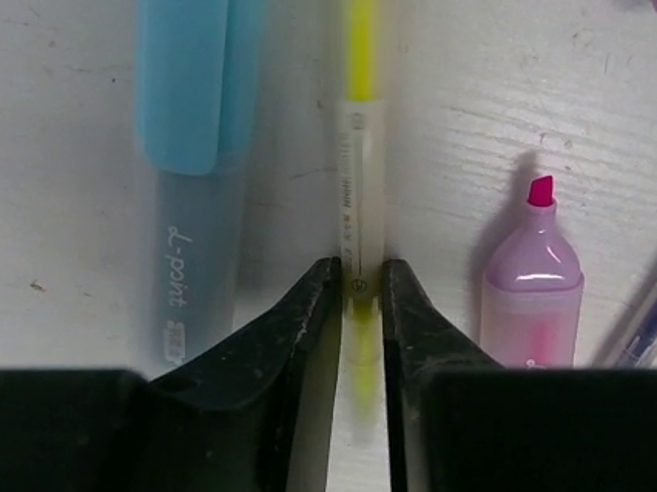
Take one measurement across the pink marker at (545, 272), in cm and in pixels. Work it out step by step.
Actual size ≈ 2.2 cm
Edges: (487, 268), (582, 276)
Apparent size = √((582 - 487)² + (276 - 268)²) = 95 px
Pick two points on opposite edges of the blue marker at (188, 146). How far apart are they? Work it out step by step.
Actual size ≈ 2.2 cm
Edges: (138, 146), (249, 147)
Apparent size = √((249 - 138)² + (147 - 146)²) = 111 px
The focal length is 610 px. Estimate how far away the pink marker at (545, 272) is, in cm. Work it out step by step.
Distance from the camera = focal length × actual size / apparent size = 610 × 2.2 / 95 = 14.1 cm
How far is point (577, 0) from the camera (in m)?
0.121
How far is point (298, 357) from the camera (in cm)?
8.6
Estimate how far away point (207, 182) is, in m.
0.125
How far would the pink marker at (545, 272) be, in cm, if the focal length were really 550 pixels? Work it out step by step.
Distance from the camera = focal length × actual size / apparent size = 550 × 2.2 / 95 = 12.7 cm
